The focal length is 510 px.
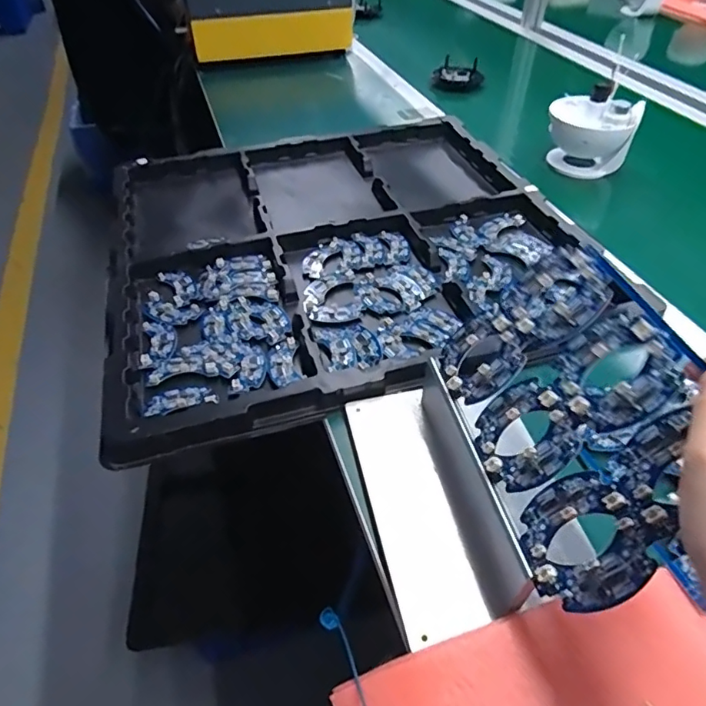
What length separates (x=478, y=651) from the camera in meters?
0.298

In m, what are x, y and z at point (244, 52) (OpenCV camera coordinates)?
(-0.228, -0.630, 1.075)

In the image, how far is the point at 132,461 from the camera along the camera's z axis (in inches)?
16.43

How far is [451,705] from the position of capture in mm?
284

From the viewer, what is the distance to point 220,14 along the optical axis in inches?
39.86

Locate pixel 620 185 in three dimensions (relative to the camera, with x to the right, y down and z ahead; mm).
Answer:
(405, -253, 776)

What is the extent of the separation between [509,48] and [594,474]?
1.394m

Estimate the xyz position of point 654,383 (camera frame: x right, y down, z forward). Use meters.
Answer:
(0.162, 0.016, 0.275)

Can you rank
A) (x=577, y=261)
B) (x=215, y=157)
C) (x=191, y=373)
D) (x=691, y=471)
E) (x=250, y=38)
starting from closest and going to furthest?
(x=691, y=471) → (x=577, y=261) → (x=191, y=373) → (x=215, y=157) → (x=250, y=38)

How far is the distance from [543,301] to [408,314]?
0.192 meters

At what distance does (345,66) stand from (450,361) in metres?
0.928

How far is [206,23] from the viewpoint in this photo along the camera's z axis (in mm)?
1014

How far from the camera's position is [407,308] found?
53.4cm

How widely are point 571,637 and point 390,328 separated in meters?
0.295

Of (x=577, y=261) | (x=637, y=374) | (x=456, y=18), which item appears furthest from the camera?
(x=456, y=18)

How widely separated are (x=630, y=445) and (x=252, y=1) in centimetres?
110.8

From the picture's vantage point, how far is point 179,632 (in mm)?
753

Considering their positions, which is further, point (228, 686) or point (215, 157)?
point (228, 686)

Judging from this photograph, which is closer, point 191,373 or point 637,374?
point 637,374

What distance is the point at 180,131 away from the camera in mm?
1260

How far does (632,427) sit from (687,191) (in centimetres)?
60.9

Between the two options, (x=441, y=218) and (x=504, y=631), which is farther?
(x=441, y=218)

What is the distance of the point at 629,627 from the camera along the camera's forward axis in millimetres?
305
